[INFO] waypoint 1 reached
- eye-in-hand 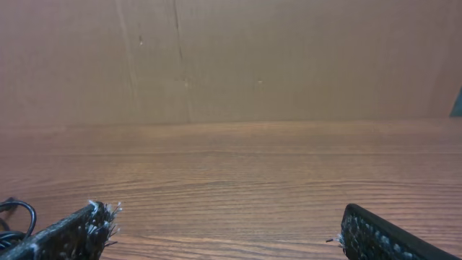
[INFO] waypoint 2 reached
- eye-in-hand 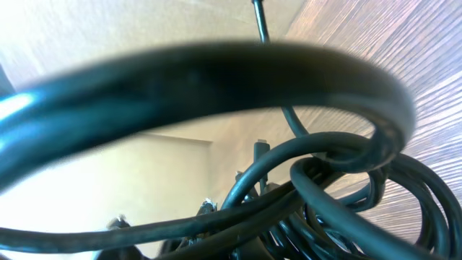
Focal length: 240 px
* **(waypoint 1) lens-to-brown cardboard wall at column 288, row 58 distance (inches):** 22.0
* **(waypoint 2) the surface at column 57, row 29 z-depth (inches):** 23.7
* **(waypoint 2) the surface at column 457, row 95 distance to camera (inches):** 10.7
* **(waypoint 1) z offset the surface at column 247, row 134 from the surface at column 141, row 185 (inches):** 5.9
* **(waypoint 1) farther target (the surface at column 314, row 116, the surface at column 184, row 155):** surface at column 314, row 116
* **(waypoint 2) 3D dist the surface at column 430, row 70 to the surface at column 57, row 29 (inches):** 31.1
